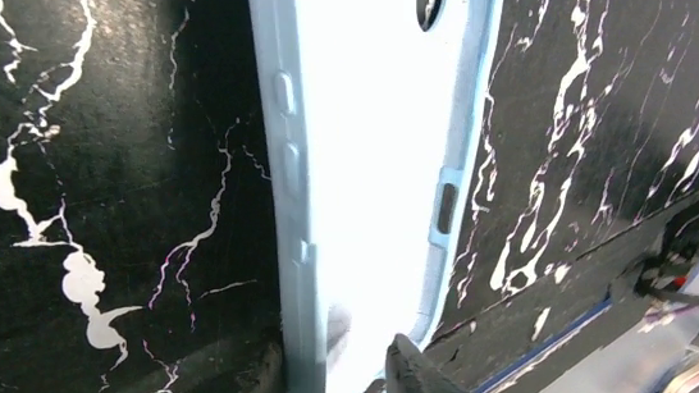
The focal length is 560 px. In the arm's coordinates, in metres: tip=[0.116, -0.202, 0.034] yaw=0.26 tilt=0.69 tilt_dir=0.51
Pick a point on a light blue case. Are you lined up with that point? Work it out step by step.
Light blue case: pixel (373, 82)
Going straight down, the gripper lands at: (332, 338)
Error right in the picture ~ 0.021 m
Error up in the picture ~ 0.062 m
Picture right, in the arm's axes = (cos(yaw), sin(yaw)) = (cos(0.26), sin(0.26)) = (0.966, 0.257)
Picture up, in the arm's axes = (-sin(yaw), cos(yaw)) = (-0.257, 0.966)
Move = error right * picture right + error up * picture up = 0.021 * (0.966, 0.257) + 0.062 * (-0.257, 0.966) = (0.004, 0.065) m
New position = tip + move = (0.116, -0.202) + (0.004, 0.065) = (0.120, -0.137) m
Length of the move = sqrt(0.004**2 + 0.065**2) = 0.065 m
Lined up (within 0.02 m)? 0.065 >= 0.02, so no
